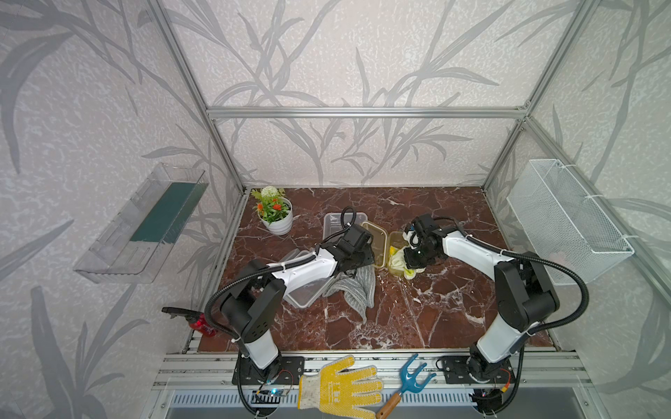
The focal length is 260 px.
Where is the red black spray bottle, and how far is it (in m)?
(196, 319), 0.728 m
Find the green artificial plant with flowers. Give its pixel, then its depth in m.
(272, 204), 0.945 m
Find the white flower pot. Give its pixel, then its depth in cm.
(283, 226), 101.4 cm
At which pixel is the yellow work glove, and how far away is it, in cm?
(336, 395), 70.9 cm
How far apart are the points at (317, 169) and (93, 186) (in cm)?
75.9
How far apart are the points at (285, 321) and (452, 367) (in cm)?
52.8
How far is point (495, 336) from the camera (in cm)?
59.0
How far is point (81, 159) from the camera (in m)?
0.542
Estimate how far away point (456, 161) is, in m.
1.177
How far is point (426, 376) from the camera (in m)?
0.746
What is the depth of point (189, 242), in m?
0.901
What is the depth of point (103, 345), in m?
0.593
